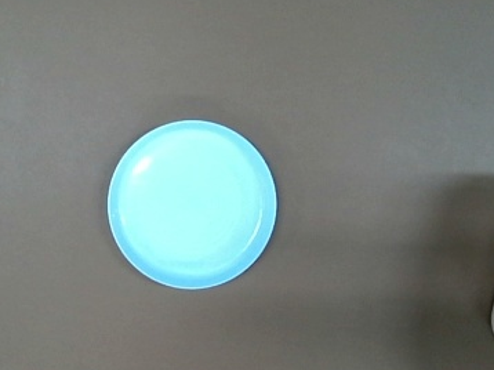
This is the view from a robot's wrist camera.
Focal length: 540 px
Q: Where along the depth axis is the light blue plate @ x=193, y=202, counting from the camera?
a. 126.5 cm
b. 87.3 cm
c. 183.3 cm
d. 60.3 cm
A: d
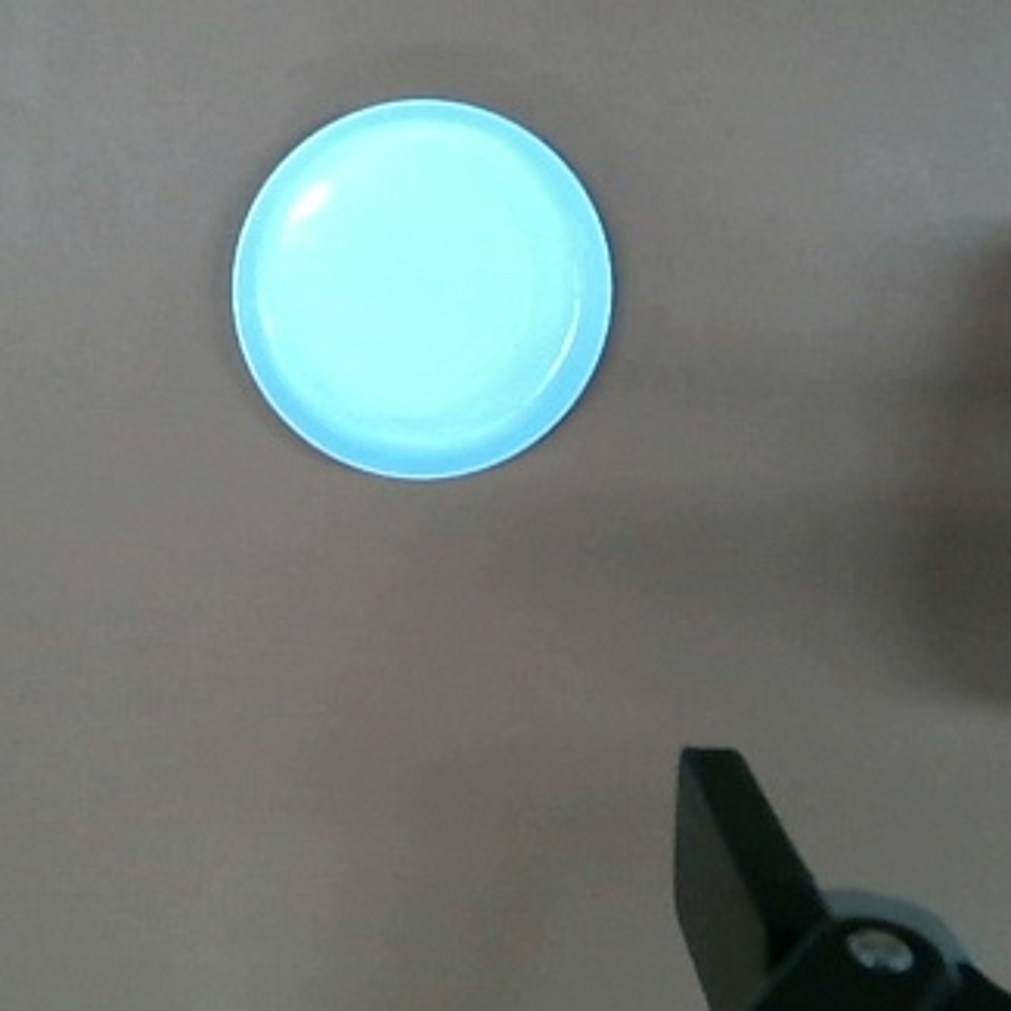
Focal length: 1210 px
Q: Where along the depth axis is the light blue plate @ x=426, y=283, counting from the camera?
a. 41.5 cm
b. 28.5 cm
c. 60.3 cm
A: c
